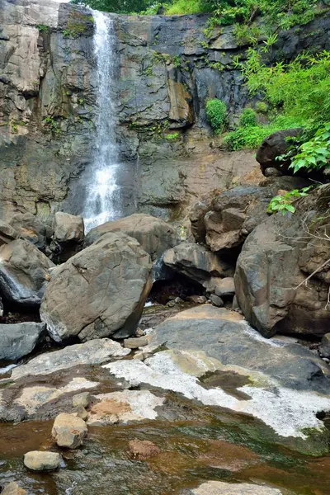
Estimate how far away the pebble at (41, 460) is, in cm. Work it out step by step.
Opposite edges: (23, 460), (60, 460)
Actual size: about 32.5 cm
Size in pixels = 60 - 23 = 37 px
Focal length: about 400 px
Distance from the camera = focal length * actual size / size in pixels = 400 * 32.5 / 37 = 351.4 cm
